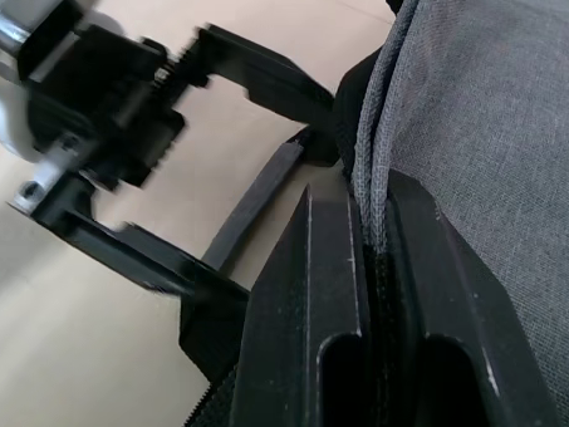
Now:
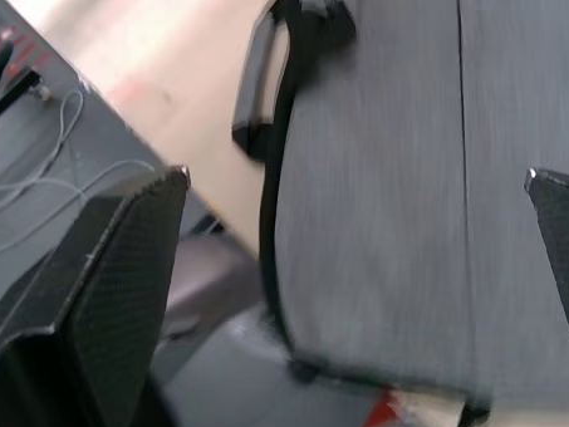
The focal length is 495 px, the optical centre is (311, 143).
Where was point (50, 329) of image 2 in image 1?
on the gripper
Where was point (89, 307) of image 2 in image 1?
on the gripper
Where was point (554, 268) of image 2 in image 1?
on the gripper
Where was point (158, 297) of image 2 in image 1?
on the gripper
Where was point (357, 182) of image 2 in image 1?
out of view
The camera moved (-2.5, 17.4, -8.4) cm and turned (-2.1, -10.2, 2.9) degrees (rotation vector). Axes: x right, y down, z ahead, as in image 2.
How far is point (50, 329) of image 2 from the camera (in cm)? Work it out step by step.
In image 1: it moves with the camera, so can't triangulate
Depth ~ 5.8 cm
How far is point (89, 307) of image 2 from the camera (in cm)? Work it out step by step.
In image 1: it moves with the camera, so can't triangulate
Depth ~ 6.3 cm
